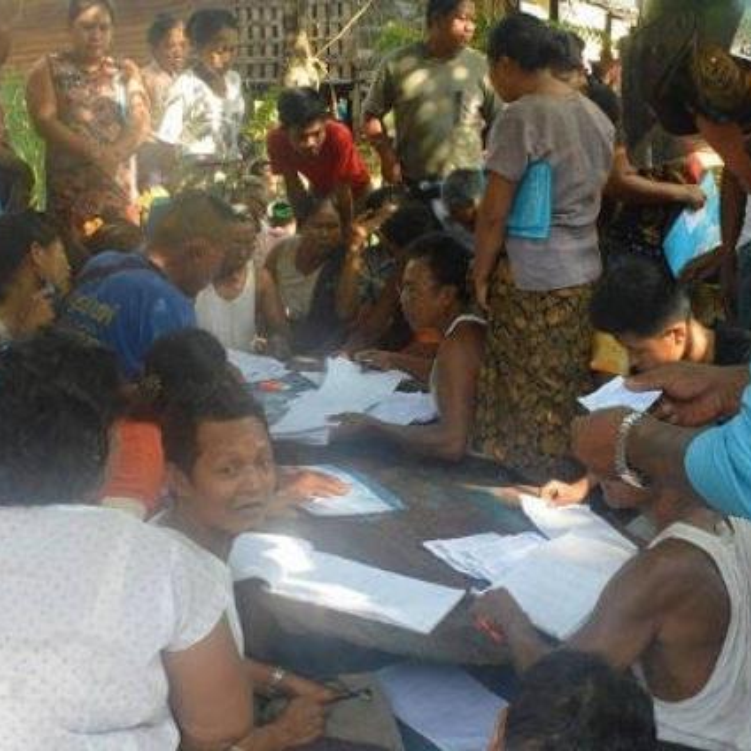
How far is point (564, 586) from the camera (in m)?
2.541
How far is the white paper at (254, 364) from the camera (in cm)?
425.8
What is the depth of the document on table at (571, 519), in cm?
291.2
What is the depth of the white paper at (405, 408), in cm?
396.3
